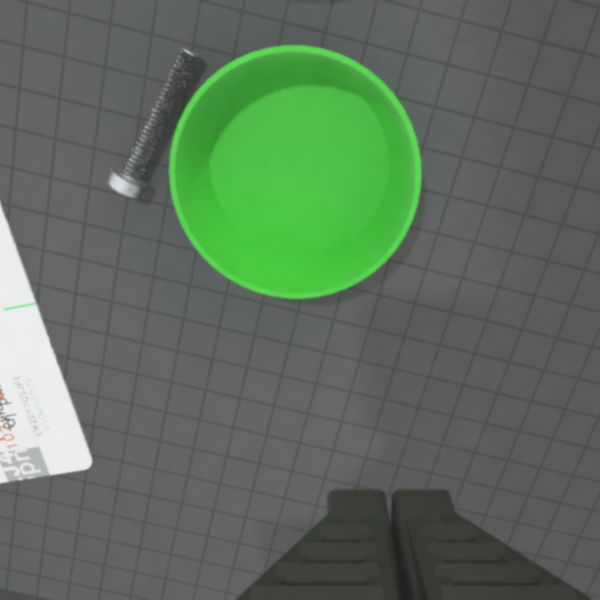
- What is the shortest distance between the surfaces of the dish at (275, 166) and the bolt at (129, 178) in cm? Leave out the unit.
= 0.7
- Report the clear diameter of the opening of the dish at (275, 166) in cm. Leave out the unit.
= 5.3
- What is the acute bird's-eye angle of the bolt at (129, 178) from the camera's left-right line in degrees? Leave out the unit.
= 60
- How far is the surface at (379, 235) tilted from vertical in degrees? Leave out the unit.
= 15
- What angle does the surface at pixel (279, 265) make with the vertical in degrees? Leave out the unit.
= 19
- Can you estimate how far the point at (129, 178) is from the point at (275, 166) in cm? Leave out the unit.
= 3.5
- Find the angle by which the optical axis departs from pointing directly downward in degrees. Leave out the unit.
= 20
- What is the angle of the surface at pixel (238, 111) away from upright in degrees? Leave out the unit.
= 90
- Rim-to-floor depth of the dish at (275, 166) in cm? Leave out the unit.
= 1.9
